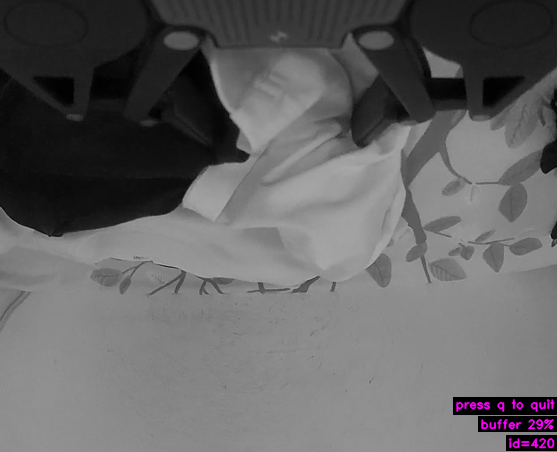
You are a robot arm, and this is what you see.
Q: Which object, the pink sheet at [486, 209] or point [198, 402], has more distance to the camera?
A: point [198, 402]
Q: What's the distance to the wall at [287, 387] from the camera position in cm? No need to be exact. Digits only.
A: 26
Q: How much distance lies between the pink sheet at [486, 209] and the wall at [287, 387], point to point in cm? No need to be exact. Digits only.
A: 22
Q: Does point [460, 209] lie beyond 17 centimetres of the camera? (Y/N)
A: Y
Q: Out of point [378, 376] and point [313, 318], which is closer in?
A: point [378, 376]
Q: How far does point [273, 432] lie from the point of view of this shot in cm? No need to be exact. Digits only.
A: 24
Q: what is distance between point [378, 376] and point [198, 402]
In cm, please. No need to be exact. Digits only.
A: 16
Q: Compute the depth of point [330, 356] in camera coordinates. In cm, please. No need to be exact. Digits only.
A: 28
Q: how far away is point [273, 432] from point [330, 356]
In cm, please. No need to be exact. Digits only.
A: 8
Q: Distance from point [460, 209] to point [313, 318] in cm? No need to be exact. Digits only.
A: 16
